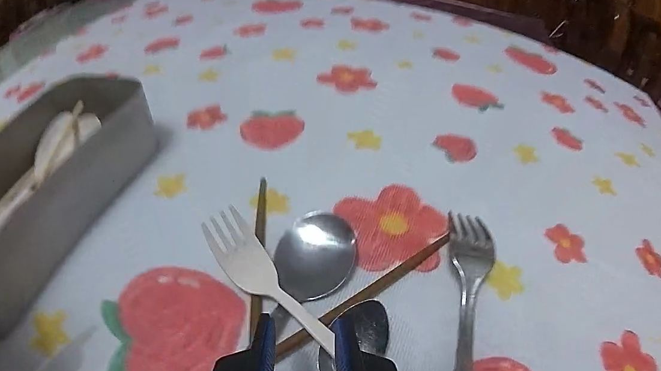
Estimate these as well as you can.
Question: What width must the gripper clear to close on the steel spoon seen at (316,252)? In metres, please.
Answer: About 0.042m.

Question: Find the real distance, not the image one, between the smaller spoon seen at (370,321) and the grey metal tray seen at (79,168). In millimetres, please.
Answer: Around 191mm, point to point.

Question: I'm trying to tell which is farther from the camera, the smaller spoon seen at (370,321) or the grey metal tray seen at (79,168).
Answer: the grey metal tray

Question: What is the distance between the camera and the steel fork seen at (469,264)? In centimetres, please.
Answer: Roughly 18.4cm from the viewpoint.

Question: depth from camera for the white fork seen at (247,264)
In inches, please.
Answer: Looks like 7.7in.

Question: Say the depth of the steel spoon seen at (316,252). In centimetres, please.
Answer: About 19.4cm.

